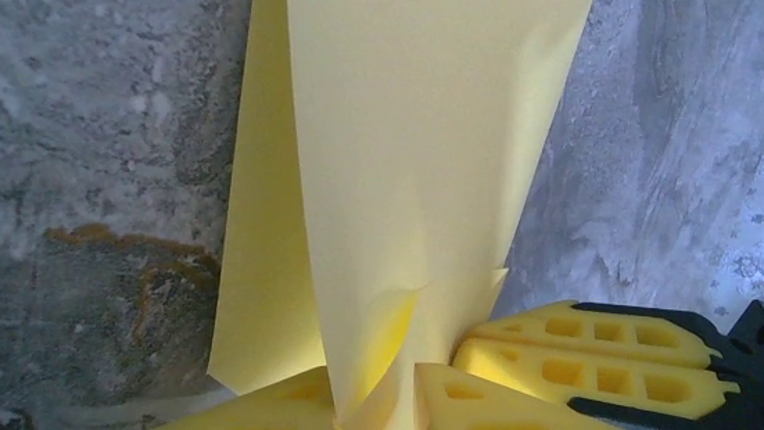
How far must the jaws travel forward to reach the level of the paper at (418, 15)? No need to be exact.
The paper at (418, 15) is 3 centimeters ahead.
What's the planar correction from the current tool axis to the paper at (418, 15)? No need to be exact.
Shift 1 centimeter to the right and 6 centimeters up.
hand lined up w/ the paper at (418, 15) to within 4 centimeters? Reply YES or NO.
NO
